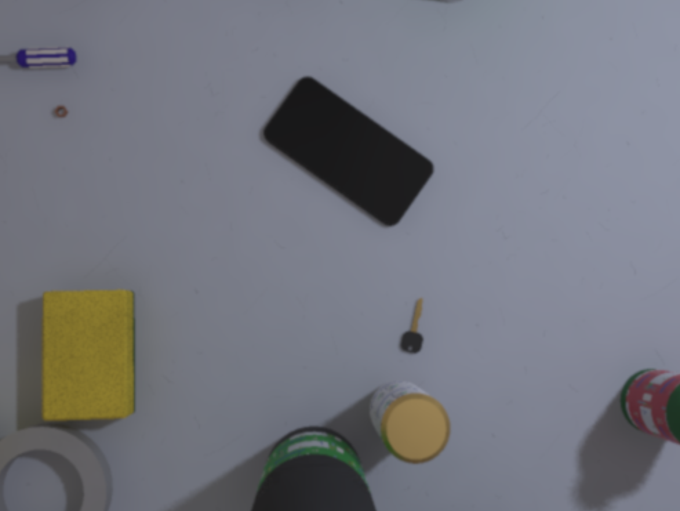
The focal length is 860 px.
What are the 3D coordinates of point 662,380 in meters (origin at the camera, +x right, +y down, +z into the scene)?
(0.272, 0.105, 0.721)

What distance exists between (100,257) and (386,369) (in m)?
0.28

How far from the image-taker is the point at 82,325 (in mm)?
740

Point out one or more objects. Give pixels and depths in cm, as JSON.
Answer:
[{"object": "can", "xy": [410, 421], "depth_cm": 64.6}]

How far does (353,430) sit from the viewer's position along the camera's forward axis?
0.78 meters

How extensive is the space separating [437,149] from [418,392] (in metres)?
0.25

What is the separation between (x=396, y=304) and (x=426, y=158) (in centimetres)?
13.7

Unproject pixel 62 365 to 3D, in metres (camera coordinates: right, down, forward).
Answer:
(-0.235, 0.093, 0.738)

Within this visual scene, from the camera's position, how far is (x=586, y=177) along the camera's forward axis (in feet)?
2.62

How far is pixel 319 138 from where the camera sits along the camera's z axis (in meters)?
0.79

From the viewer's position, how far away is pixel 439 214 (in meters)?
0.79

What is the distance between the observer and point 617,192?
0.80 meters

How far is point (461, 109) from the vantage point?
0.80 m

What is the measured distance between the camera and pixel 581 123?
2.636ft
